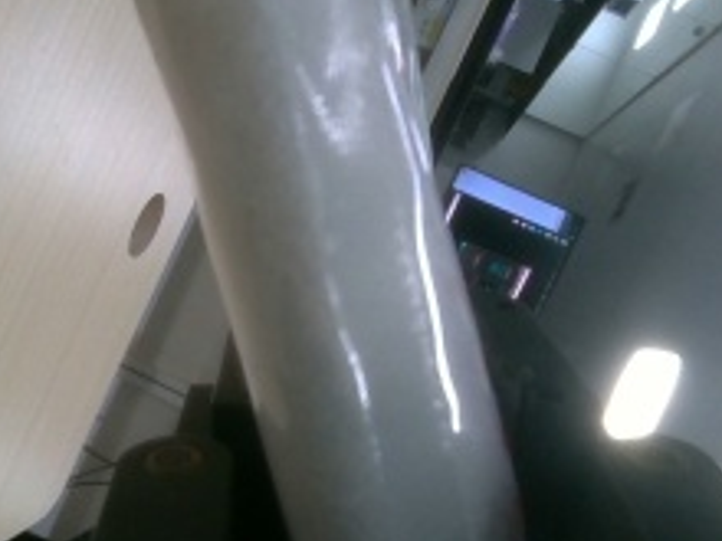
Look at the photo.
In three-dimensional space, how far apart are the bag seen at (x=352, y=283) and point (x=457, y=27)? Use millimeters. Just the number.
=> 1492
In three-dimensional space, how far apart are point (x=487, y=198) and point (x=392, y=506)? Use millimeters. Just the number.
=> 2328
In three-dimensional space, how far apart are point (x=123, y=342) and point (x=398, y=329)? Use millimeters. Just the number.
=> 541
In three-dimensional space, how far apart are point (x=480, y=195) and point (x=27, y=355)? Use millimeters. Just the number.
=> 2051
